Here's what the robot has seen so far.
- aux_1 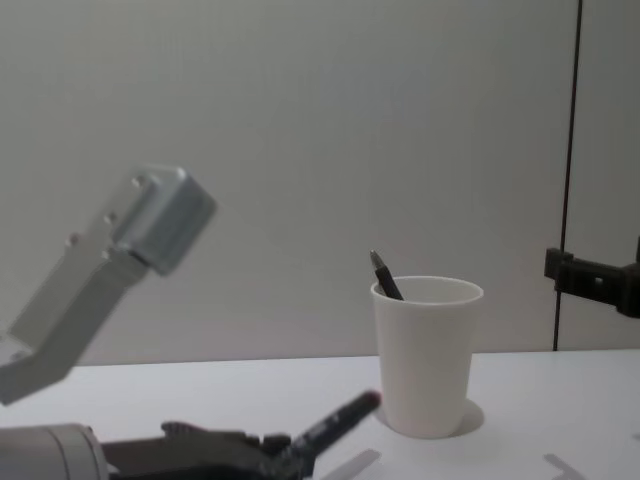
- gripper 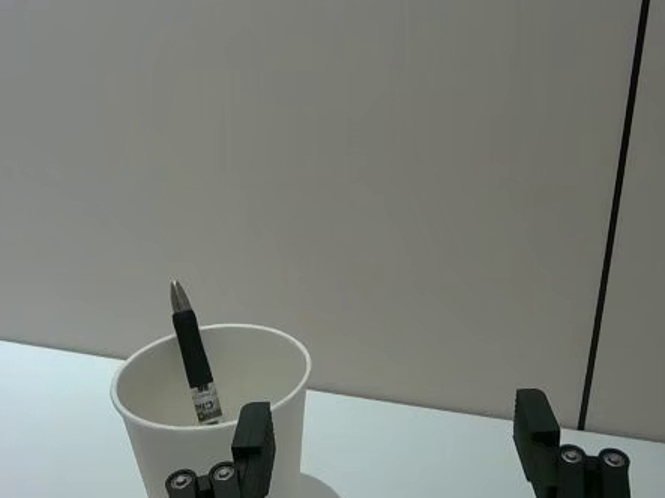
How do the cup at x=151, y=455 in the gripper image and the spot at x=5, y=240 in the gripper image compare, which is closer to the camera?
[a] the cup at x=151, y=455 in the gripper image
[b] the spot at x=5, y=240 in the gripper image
[a] the cup at x=151, y=455 in the gripper image
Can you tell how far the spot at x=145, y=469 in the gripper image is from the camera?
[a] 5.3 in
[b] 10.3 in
[b] 10.3 in
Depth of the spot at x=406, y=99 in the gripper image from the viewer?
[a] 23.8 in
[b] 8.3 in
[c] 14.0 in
[c] 14.0 in
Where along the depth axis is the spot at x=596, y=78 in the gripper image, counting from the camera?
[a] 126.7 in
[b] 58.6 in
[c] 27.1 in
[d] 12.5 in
[d] 12.5 in
